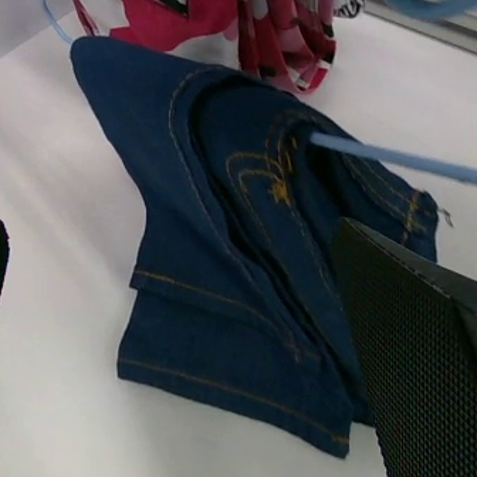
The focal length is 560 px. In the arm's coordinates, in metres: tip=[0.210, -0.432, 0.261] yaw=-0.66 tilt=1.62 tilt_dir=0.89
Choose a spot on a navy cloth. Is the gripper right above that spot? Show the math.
Navy cloth: at (236, 328)
Going straight down, the gripper lands at: (272, 472)
Error right in the picture ≈ -0.011 m
Error up in the picture ≈ 0.085 m
Picture right, in the arm's axes = (cos(yaw), sin(yaw)) = (cos(-0.66), sin(-0.66)) = (0.790, -0.613)
Picture up, in the arm's axes = (-sin(yaw), cos(yaw)) = (0.613, 0.790)
Move = error right · picture right + error up · picture up = -0.011 · (0.790, -0.613) + 0.085 · (0.613, 0.790) = (0.043, 0.074) m
New position = tip + move = (0.210, -0.432) + (0.043, 0.074) = (0.253, -0.358) m
Distance to move = √(0.043² + 0.074²) = 0.086 m
Lined up (within 0.02 m)? 0.086 ≥ 0.02, so no
